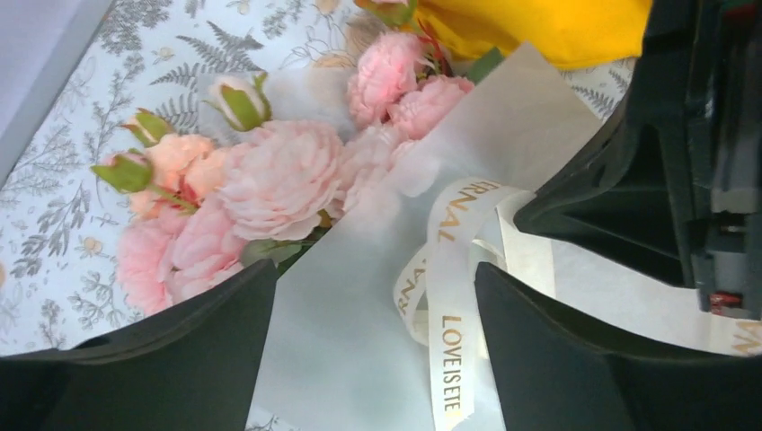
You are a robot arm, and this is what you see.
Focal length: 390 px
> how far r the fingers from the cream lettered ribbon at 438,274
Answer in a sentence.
That's about 0.047 m.
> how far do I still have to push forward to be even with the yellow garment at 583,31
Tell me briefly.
Roughly 0.161 m ahead of the tips.
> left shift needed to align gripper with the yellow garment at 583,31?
No
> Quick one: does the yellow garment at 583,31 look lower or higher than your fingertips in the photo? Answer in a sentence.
In the photo, the yellow garment at 583,31 appears higher than the fingertips.
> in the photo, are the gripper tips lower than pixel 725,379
No.
